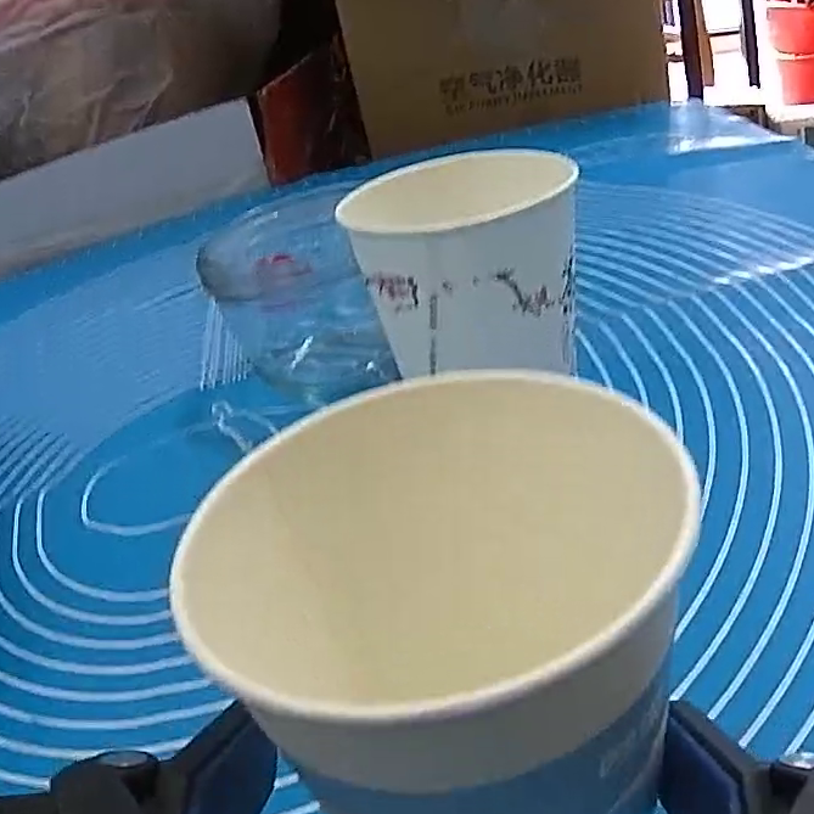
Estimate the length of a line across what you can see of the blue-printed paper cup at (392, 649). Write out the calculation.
Actual size ≈ 6.0 cm
Opposite edges: (173, 617), (668, 691)
Size in the image = √((668 - 173)² + (691 - 617)²) = 501 px
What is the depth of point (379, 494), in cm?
13.8
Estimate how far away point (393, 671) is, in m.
0.142
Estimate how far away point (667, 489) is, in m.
0.113
